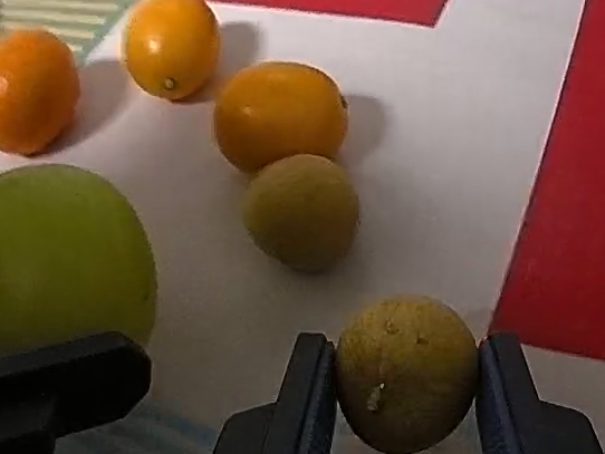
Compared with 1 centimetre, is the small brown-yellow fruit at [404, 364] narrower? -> no
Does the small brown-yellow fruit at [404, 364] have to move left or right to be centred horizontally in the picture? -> left
